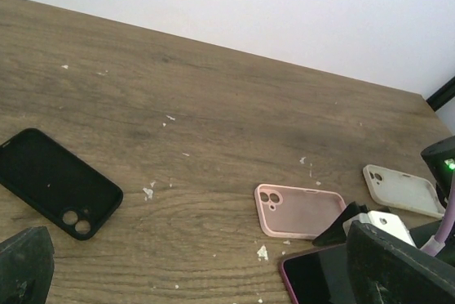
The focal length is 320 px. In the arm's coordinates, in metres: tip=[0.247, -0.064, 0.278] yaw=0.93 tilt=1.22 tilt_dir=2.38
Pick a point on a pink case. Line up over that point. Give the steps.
Pink case: at (293, 212)
Spot straight below the gripper: below the picture
Gap right in the picture ~ 0.232 m
Gap up in the picture ~ 0.188 m
Picture right, in the arm's axes = (cos(yaw), sin(yaw)) = (cos(0.93), sin(0.93)) = (0.598, 0.802)
Picture up, in the arm's axes = (-sin(yaw), cos(yaw)) = (-0.802, 0.598)
Move = gap right * picture right + gap up * picture up = 0.232 * (0.598, 0.802) + 0.188 * (-0.802, 0.598) = (-0.012, 0.298) m
Goal = tip + move = (0.247, -0.064) + (-0.012, 0.298) = (0.235, 0.234) m
Length of the move = sqrt((-0.012)**2 + 0.298**2) = 0.298 m
Lined up already (within 0.02 m)? 0.298 >= 0.02, so no
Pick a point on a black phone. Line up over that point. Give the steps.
Black phone: at (32, 165)
Spot straight below the gripper: below the picture
Gap right in the picture ~ -0.120 m
Gap up in the picture ~ 0.184 m
Picture right, in the arm's axes = (cos(yaw), sin(yaw)) = (cos(0.93), sin(0.93)) = (0.598, 0.802)
Picture up, in the arm's axes = (-sin(yaw), cos(yaw)) = (-0.802, 0.598)
Move = gap right * picture right + gap up * picture up = -0.120 * (0.598, 0.802) + 0.184 * (-0.802, 0.598) = (-0.219, 0.014) m
Goal = tip + move = (0.247, -0.064) + (-0.219, 0.014) = (0.028, -0.050) m
Length of the move = sqrt((-0.219)**2 + 0.014**2) = 0.219 m
Lined up already (within 0.02 m)? 0.219 >= 0.02, so no
